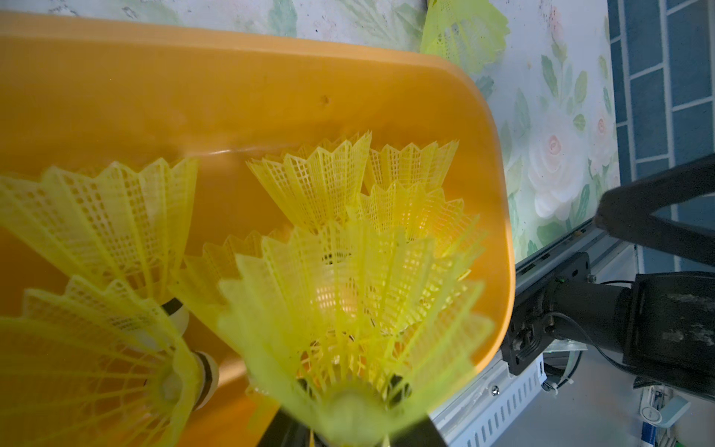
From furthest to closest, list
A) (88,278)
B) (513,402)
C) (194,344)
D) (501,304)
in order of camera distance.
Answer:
(513,402) → (501,304) → (194,344) → (88,278)

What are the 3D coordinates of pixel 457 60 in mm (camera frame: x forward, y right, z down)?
(190, 82, -127)

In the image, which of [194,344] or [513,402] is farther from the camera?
[513,402]

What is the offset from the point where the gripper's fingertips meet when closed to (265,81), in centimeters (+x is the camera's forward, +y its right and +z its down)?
(0.3, -3.3, -10.8)

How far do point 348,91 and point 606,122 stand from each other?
0.49 metres

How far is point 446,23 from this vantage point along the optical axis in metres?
0.17

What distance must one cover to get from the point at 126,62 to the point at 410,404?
0.12 m

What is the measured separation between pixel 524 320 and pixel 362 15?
0.30 m

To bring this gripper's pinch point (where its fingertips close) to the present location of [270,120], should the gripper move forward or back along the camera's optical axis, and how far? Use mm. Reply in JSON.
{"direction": "forward", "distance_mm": 31}

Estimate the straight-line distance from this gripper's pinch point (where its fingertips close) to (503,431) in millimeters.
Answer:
283

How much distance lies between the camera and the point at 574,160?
34.2 centimetres

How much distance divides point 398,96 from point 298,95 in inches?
2.19

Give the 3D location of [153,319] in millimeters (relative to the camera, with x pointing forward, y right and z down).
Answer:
(97, -76, 29)

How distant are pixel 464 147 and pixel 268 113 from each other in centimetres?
11.2

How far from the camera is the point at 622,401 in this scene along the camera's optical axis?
0.45m

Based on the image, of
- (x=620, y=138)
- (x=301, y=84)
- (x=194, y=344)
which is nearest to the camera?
(x=301, y=84)

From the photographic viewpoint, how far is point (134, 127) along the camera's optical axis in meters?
0.10

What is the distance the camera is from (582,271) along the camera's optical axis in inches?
12.71

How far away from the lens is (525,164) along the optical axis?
0.28m

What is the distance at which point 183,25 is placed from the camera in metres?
0.13

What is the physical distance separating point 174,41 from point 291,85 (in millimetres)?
42

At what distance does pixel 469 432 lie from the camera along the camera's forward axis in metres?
0.24

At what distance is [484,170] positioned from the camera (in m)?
0.15

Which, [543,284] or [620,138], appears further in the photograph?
[620,138]

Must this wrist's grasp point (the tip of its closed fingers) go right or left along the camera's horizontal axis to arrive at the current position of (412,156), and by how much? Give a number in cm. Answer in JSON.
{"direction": "right", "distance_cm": 3.4}

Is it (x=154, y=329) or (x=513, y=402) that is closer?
(x=154, y=329)

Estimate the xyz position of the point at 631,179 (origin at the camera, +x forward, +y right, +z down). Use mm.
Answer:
(432, 488, -96)
